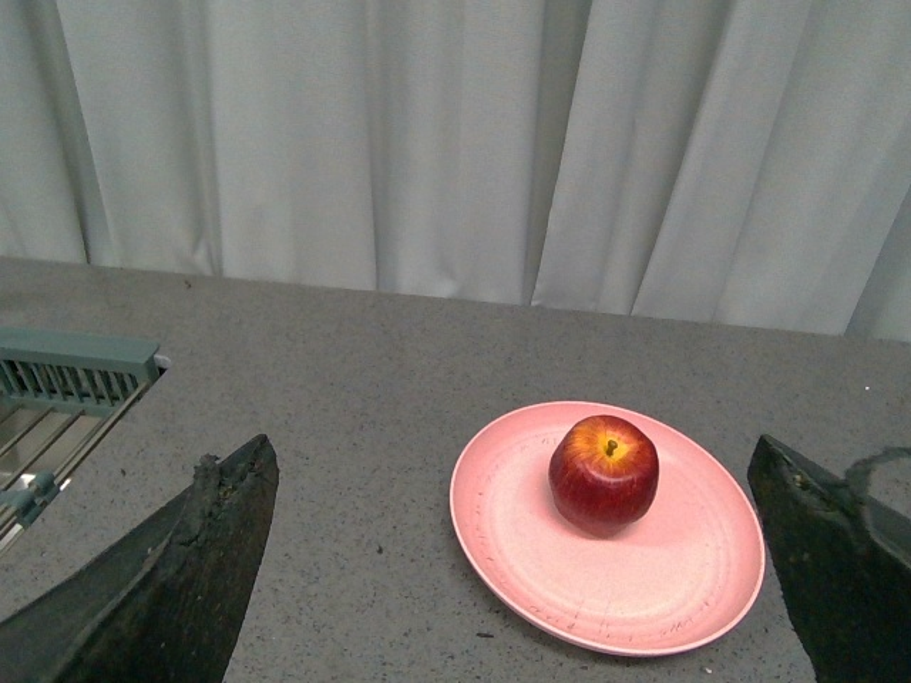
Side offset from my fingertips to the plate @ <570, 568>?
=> 7.2cm right
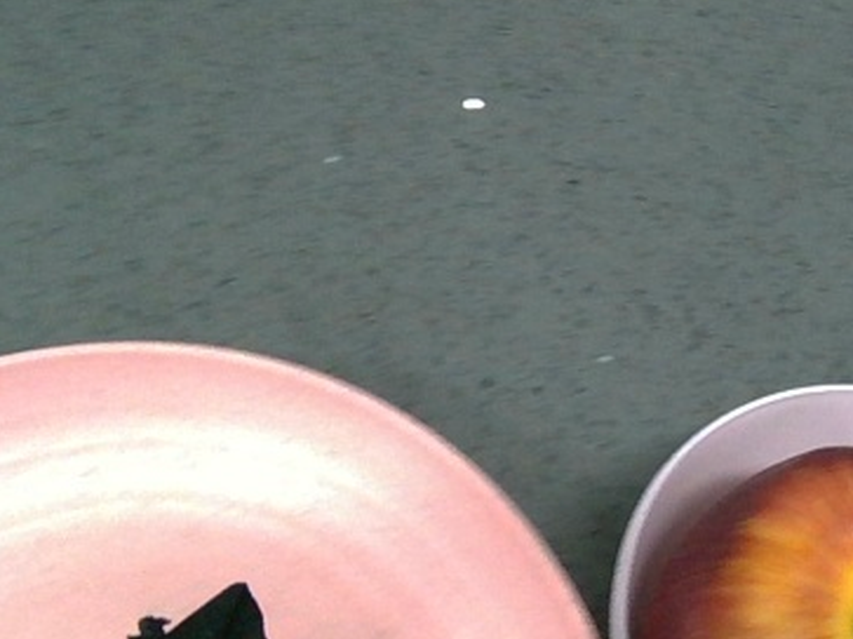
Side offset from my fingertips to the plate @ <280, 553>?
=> 7.7cm left
